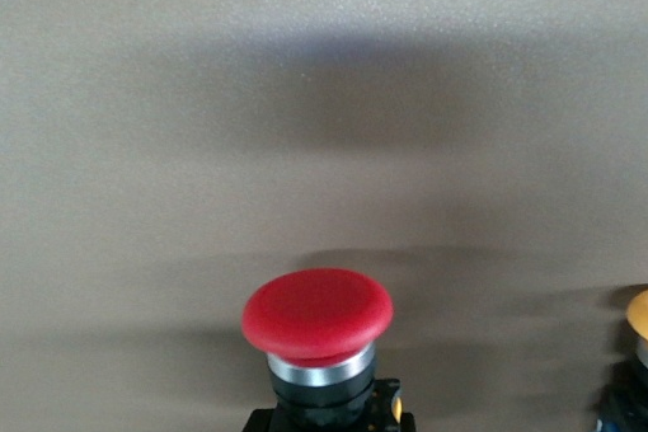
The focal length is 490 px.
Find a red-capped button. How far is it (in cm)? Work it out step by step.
Location: (311, 317)
Edges: (243, 317), (391, 317)
Size in pixels = 391 - 243 = 148 px
Physical size ≈ 3.8 cm
Depth = focal length · physical size / size in pixels = 490 · 3.8 / 148 = 12.6 cm
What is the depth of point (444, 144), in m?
0.147
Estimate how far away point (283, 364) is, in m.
0.125
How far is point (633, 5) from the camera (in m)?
0.130
